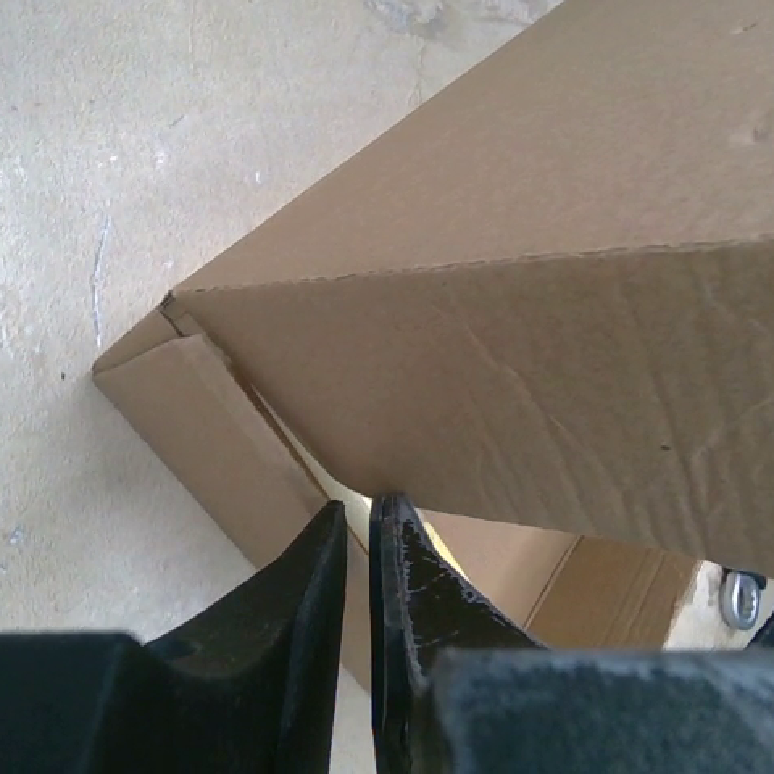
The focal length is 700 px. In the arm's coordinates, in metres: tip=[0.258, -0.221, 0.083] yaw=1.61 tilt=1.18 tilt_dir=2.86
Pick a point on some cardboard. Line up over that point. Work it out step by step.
Cardboard: pixel (673, 291)
Spot straight below the gripper: (368, 506)
Gap right in the picture ~ -0.017 m (measured parallel to the ground, though from here the point appears right of the landing spot)
Gap up in the picture ~ 0.020 m
Picture right, in the arm's axes = (cos(yaw), sin(yaw)) = (cos(1.61), sin(1.61)) = (-0.039, 0.999)
Picture up, in the arm's axes = (-sin(yaw), cos(yaw)) = (-0.999, -0.039)
Move = gap right * picture right + gap up * picture up = -0.017 * (-0.039, 0.999) + 0.020 * (-0.999, -0.039) = (-0.019, -0.018) m
Goal = tip + move = (0.258, -0.221) + (-0.019, -0.018) = (0.239, -0.239) m
Distance to move = sqrt((-0.019)**2 + (-0.018)**2) = 0.026 m
Lined up before the move (within 0.02 m)? 0.026 >= 0.02, so no
